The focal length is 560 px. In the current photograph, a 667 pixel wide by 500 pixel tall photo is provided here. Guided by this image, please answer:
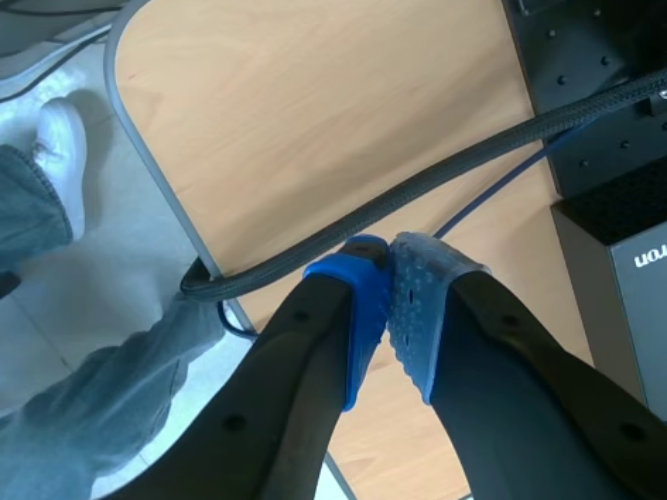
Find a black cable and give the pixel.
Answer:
[458, 165]

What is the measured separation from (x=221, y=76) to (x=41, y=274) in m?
0.950

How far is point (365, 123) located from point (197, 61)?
110 millimetres

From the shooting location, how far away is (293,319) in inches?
3.66

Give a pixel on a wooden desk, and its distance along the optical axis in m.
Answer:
[305, 58], 0.336 m

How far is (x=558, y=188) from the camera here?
15.06 inches

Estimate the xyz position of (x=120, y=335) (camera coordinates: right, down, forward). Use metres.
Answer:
(-0.451, 0.181, 1.182)

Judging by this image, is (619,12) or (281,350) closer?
(281,350)

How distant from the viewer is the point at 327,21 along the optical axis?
328 mm

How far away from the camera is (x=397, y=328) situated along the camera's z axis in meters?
0.128

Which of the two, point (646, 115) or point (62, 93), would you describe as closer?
point (646, 115)

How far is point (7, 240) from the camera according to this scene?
2.939 feet

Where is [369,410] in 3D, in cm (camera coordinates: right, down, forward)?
(2.9, 12.9, 44.8)

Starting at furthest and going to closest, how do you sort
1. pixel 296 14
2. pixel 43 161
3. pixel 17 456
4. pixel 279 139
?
1. pixel 43 161
2. pixel 17 456
3. pixel 279 139
4. pixel 296 14

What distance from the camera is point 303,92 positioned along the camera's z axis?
0.344m

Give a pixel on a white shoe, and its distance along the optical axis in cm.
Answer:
(57, 144), 93.5 cm

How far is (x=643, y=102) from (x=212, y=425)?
0.382 m

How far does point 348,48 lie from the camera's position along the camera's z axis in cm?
33.6

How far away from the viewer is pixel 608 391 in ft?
0.244

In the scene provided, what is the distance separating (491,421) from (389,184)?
0.294 metres
